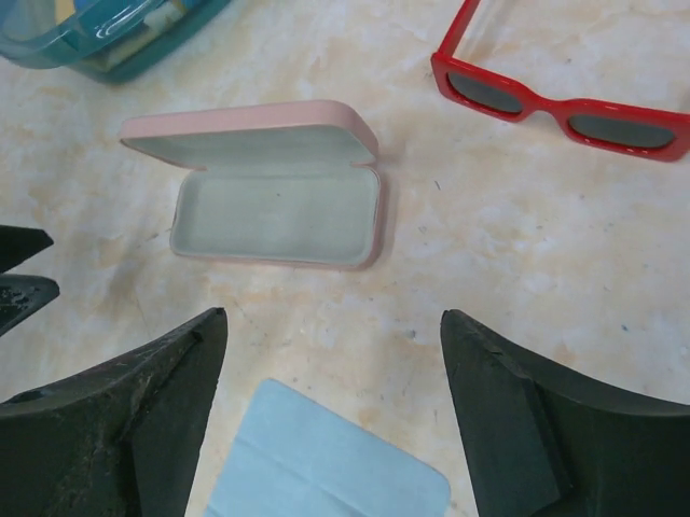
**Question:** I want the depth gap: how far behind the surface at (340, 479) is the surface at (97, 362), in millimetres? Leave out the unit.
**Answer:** 86

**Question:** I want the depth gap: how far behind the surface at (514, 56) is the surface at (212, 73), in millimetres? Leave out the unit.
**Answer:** 93

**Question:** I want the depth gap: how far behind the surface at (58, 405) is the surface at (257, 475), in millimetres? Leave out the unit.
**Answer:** 200

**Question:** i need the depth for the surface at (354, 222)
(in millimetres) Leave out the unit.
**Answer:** 286

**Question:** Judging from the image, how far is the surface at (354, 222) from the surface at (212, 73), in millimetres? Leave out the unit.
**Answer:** 200

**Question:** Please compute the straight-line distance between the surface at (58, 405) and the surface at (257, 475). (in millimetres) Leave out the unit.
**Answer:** 229

